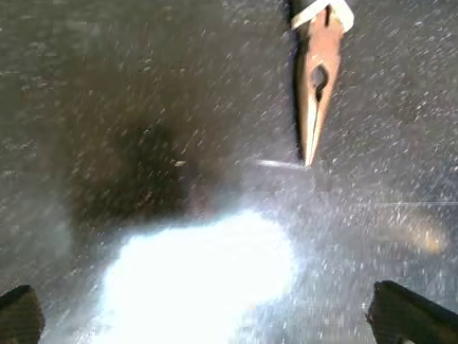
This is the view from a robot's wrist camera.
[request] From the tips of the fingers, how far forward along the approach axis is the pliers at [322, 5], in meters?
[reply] 0.118 meters
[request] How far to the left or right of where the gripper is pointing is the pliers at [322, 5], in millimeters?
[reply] right by 52 millimeters
